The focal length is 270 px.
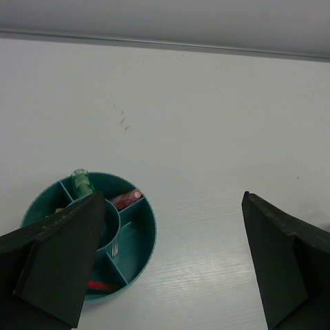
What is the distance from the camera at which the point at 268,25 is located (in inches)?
28.22

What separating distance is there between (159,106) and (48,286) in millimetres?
484

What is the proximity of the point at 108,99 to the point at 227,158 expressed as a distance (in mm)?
259

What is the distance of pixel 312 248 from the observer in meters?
0.07

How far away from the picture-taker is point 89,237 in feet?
0.42

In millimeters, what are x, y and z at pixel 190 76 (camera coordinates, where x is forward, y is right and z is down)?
(611, 59, -201)

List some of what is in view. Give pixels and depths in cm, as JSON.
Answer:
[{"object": "round teal organiser", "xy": [135, 236], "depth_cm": 37.6}, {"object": "mint marker", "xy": [82, 183], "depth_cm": 33.6}]

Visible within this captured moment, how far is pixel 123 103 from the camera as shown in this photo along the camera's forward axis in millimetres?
537

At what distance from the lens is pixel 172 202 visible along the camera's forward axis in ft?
1.46

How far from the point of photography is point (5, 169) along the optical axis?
1.408 ft

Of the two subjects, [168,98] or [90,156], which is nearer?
[90,156]

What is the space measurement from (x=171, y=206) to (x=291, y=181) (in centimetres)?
24.3

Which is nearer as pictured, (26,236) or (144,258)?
(26,236)

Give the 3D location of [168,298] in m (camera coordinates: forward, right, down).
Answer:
(0.371, 0.005, 0.185)

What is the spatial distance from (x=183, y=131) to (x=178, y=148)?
1.71 inches

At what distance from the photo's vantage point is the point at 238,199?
0.47 meters

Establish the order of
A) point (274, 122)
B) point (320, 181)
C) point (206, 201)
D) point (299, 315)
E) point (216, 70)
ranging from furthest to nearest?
1. point (216, 70)
2. point (274, 122)
3. point (320, 181)
4. point (206, 201)
5. point (299, 315)

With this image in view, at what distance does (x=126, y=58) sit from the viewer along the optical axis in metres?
0.61
